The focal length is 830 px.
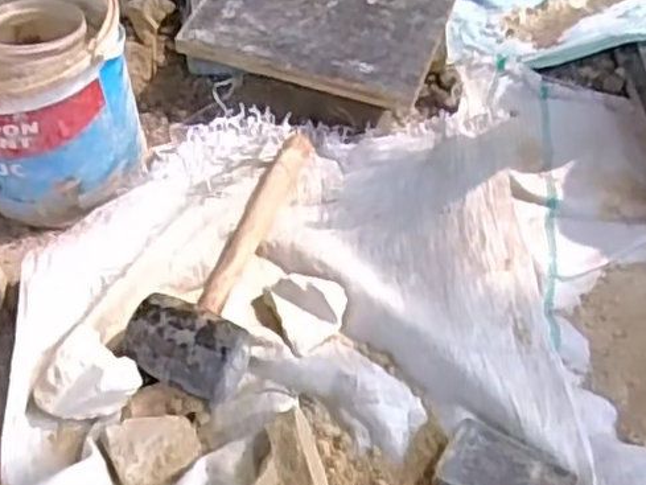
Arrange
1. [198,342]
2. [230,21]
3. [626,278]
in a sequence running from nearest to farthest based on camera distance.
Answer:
[198,342] < [626,278] < [230,21]

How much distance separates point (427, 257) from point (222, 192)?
0.208 meters

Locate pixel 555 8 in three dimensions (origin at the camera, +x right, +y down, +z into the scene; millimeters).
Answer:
(263, -266, 997)

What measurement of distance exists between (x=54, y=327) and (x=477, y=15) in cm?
59.6

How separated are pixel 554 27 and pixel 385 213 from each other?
337 millimetres

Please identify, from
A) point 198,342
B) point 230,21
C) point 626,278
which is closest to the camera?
point 198,342

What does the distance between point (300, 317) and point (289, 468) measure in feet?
0.466

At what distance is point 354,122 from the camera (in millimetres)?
892

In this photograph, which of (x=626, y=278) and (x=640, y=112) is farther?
(x=640, y=112)

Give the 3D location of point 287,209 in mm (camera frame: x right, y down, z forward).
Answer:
(-35, -32, 808)

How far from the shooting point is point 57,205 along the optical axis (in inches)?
30.59

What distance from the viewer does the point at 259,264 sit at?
0.771 metres

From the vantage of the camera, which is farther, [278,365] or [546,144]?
[546,144]

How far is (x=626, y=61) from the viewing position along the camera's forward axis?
938 millimetres

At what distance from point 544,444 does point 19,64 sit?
54.2cm

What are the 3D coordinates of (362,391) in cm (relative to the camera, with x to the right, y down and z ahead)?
(3.2, 12.4, 69.1)

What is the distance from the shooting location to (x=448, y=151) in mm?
828

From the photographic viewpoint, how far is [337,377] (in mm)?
703

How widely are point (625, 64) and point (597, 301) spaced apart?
30.6 centimetres

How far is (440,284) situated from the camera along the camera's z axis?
0.754 metres

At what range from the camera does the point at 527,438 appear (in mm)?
669

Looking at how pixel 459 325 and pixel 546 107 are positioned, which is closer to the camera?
pixel 459 325

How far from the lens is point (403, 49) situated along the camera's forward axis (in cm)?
86.3
